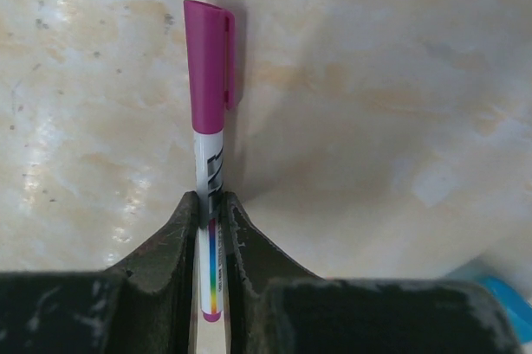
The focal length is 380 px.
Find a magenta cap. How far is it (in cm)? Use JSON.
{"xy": [208, 20], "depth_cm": 10.6}
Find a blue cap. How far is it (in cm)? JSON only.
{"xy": [529, 327], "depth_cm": 12.3}
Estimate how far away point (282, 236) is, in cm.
15.3
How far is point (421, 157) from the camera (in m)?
0.123
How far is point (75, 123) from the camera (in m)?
0.156
